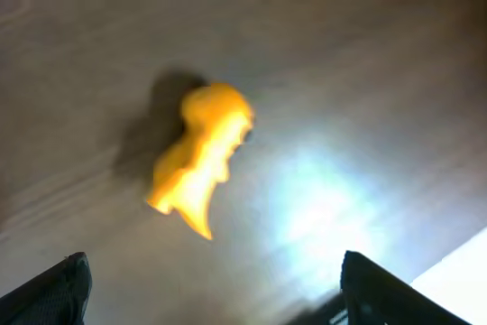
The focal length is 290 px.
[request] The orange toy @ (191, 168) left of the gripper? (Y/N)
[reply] Y
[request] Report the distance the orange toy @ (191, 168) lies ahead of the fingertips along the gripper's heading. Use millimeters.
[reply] 183 mm in the pointing direction.
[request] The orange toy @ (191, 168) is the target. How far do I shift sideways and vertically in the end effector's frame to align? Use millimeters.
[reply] The gripper should go 17 mm to the left and 52 mm down.
